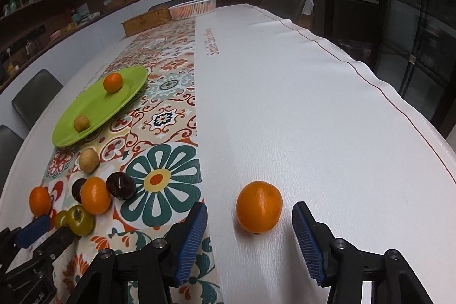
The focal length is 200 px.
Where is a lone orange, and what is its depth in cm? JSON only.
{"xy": [259, 207], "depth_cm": 11.7}
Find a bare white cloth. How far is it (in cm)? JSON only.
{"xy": [310, 109], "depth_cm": 21.4}
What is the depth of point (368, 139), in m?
0.179
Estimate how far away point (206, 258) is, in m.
0.120
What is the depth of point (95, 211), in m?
0.130
